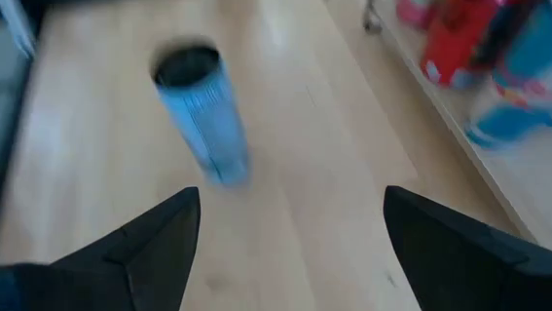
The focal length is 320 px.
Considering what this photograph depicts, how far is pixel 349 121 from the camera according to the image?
37.7cm

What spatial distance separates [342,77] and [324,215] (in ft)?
0.614

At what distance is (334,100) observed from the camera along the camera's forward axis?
394 mm

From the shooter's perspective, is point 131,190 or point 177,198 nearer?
point 177,198

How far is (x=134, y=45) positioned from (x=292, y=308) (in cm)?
43.3

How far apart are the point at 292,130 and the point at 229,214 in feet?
0.405

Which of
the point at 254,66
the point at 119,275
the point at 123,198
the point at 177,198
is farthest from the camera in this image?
the point at 254,66

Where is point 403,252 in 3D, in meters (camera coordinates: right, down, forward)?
(0.038, 0.029, 0.097)

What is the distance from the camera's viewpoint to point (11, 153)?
39.8 cm

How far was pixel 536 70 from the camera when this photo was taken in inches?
8.63

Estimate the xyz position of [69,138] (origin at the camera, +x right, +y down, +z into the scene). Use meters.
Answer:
(-0.269, -0.022, 0.400)

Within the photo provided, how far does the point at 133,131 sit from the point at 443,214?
1.273 feet

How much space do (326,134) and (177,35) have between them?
11.33 inches

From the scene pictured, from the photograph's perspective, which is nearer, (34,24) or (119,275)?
(119,275)

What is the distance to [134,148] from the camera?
0.384 m

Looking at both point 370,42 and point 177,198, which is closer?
point 177,198

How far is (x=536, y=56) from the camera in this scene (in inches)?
8.45

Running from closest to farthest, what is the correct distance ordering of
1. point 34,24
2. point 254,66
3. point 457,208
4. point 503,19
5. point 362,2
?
point 503,19 < point 457,208 < point 254,66 < point 362,2 < point 34,24

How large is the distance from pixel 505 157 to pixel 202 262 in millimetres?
298

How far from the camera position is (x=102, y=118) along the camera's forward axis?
41.2 cm

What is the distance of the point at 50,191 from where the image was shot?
14.31 inches

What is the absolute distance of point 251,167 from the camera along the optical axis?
357 millimetres

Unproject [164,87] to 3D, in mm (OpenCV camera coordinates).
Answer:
(-82, -50, 228)
